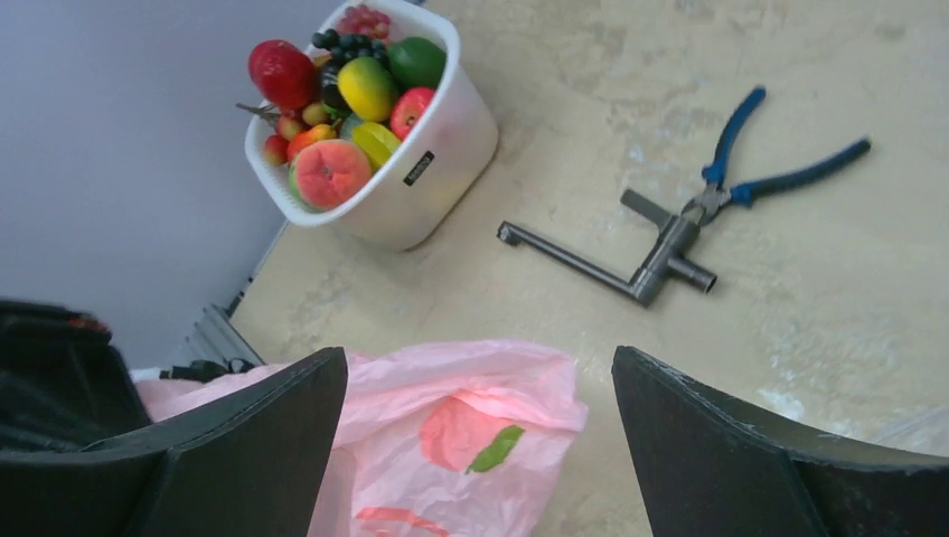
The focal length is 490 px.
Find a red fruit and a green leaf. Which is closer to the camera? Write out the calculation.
Red fruit: pixel (413, 103), depth ≈ 54.0 cm
Green leaf: pixel (492, 455), depth ≈ 23.4 cm
Comparison: 23.4 < 54.0
Answer: green leaf
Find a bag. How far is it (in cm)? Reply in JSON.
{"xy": [462, 420], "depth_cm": 24.7}
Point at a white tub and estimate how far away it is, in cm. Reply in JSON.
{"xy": [400, 206], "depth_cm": 56.3}
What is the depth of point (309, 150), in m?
0.507
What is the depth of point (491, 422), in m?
0.240
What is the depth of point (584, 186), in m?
0.542
